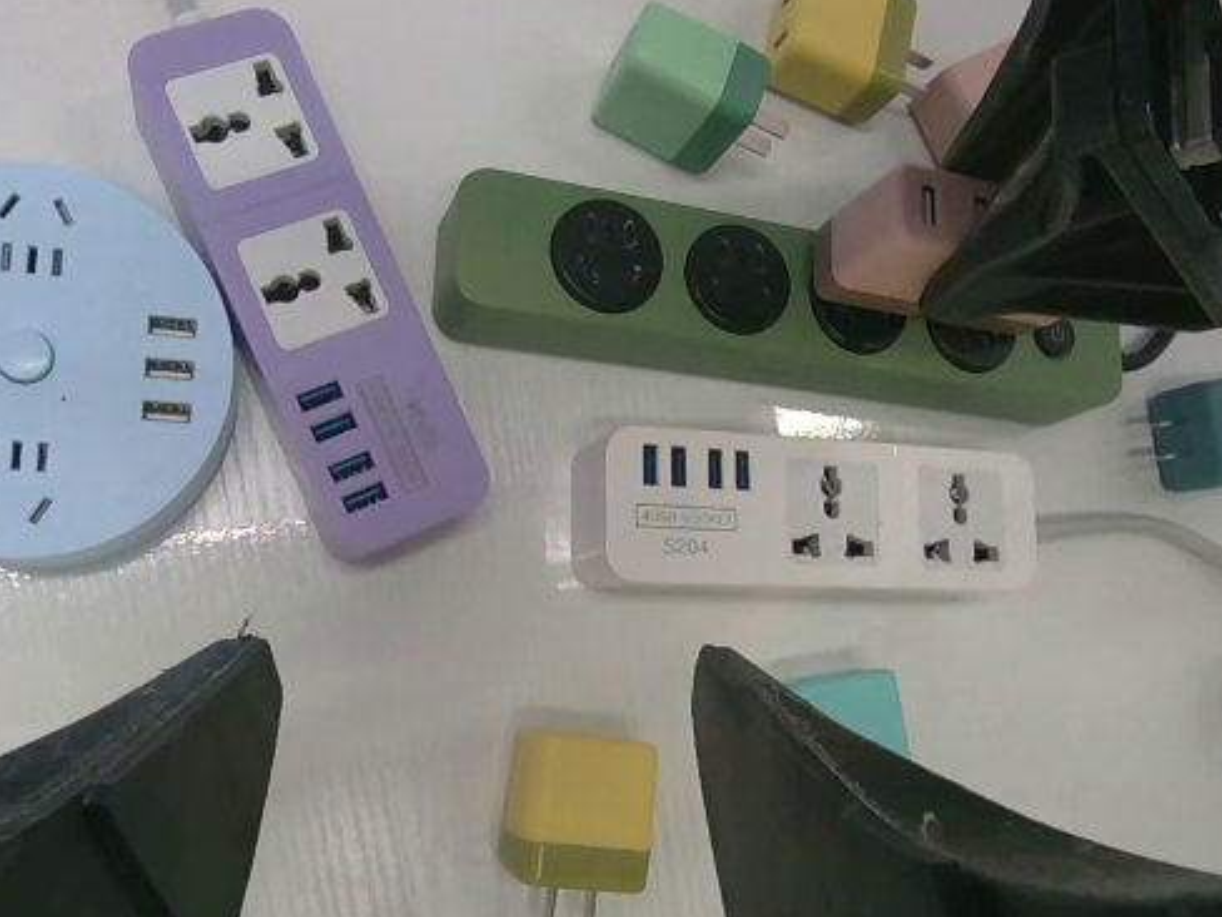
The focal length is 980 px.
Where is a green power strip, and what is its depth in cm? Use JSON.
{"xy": [554, 266], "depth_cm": 29.8}
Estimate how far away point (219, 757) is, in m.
0.121
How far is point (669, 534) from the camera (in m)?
0.299
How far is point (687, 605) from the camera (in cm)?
32.9
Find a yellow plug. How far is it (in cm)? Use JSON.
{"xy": [582, 797], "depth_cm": 28.8}
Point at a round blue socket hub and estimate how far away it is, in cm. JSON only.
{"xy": [13, 341], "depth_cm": 25.5}
